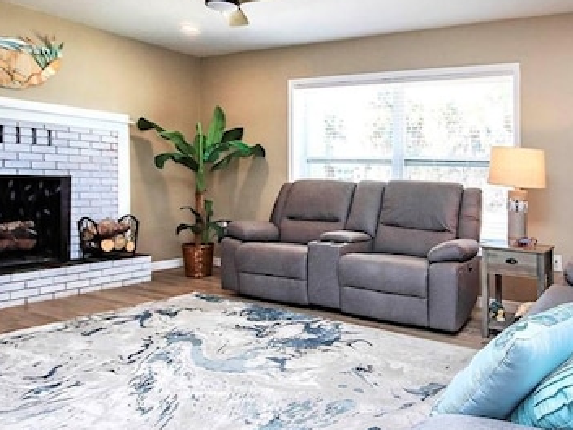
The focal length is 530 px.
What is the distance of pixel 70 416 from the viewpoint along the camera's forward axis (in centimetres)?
249

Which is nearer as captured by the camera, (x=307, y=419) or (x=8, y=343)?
(x=307, y=419)

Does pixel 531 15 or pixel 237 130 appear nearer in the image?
pixel 531 15

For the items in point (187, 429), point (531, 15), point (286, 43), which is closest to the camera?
point (187, 429)

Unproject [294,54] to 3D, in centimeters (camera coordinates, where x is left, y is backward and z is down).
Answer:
(-11, -574, -172)

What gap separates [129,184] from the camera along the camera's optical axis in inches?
230

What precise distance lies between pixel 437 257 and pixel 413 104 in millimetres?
1833

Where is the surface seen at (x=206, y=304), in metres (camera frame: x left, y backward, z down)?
(0.64, -4.55, 0.75)

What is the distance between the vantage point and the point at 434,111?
4.87 metres

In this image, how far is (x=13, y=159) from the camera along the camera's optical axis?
493 centimetres

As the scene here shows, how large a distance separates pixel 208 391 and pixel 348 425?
30.5 inches

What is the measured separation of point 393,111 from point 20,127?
11.0ft

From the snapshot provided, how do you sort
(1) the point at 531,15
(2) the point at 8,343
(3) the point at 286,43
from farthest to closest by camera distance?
(3) the point at 286,43 → (1) the point at 531,15 → (2) the point at 8,343

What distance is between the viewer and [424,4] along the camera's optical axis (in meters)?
4.15

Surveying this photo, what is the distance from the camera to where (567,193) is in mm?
4176

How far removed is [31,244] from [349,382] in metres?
3.64

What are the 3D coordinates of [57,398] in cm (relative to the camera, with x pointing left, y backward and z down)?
(108, -268, 88)

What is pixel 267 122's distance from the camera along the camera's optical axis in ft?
19.7

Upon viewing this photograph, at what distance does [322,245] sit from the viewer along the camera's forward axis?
4.38 m

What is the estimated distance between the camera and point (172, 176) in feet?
20.8

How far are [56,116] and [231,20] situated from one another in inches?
92.5

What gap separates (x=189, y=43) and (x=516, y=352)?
18.0 feet

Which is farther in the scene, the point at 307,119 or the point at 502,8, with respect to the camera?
the point at 307,119
